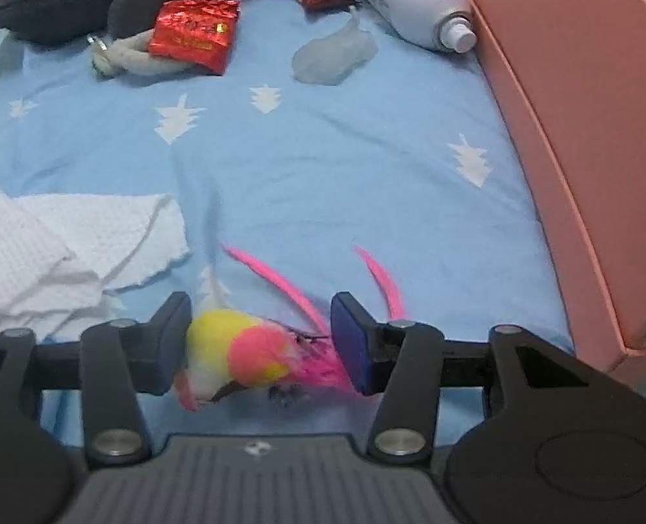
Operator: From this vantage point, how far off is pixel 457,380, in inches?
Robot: 3.7in
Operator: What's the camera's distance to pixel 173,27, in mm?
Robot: 288mm
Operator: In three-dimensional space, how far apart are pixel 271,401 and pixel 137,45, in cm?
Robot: 26.8cm
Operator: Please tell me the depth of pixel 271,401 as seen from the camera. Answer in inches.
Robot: 6.6in
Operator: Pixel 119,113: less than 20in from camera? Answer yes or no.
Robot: Yes
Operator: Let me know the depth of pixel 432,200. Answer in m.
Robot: 0.230m
